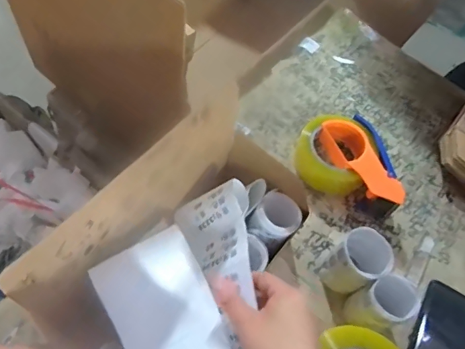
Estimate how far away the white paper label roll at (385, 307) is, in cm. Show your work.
Edges: (343, 323), (411, 281)
True size ~ 9.3 cm
Size in the image = sqrt((411 - 343)**2 + (323 - 281)**2) = 80 px
Focal length ~ 430 px
Depth = focal length * true size / size in the image = 430 * 9.3 / 80 = 50.0 cm
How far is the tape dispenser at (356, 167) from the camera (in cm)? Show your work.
Edges: (294, 166), (392, 166)
True size ~ 14.4 cm
Size in the image = 392 - 294 = 98 px
Depth = focal length * true size / size in the image = 430 * 14.4 / 98 = 63.2 cm
